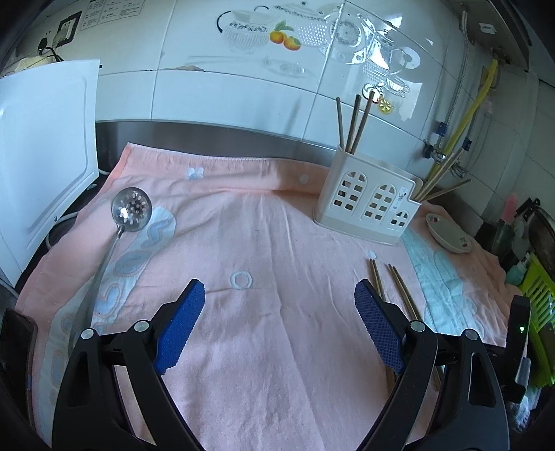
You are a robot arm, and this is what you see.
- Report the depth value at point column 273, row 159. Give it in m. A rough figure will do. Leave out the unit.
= 0.42
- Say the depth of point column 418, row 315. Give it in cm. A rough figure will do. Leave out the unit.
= 25
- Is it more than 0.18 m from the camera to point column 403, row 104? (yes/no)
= yes
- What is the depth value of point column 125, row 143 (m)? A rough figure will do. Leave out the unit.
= 0.34
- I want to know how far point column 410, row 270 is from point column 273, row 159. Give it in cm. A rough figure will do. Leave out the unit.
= 35
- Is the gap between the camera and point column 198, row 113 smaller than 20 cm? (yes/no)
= no
